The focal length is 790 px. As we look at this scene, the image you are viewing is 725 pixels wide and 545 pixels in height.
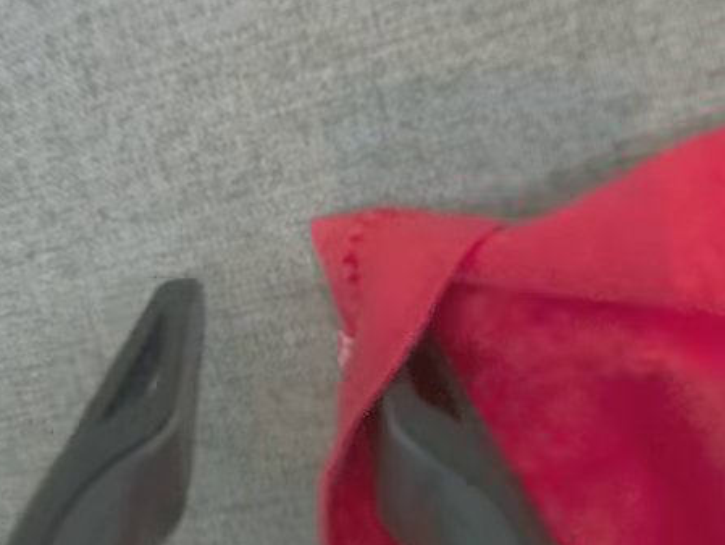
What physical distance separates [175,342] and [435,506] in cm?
3.5

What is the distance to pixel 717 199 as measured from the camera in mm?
100

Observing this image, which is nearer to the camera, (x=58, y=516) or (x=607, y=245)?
(x=58, y=516)

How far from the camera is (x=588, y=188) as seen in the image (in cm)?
10.3

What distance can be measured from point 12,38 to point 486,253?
73 mm

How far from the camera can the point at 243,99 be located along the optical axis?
10.6 cm

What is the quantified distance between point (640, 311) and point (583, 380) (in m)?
0.012

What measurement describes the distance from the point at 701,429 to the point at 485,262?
36mm

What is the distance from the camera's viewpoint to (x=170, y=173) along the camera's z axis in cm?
10.8

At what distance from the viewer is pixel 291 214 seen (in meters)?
0.107

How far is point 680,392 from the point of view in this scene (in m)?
0.108

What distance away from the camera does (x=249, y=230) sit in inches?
4.28

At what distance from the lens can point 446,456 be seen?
8.2cm

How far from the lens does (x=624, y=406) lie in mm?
110

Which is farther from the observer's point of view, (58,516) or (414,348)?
(414,348)

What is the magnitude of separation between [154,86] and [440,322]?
2.00 inches

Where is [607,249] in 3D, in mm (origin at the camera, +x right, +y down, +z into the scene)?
(30, -3, 101)

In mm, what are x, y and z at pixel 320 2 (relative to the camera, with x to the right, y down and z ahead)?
(-5, -35, 102)

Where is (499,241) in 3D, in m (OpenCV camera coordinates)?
(0.017, -0.004, 0.103)

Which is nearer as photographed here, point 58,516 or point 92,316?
point 58,516

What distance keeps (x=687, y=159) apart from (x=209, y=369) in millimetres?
68
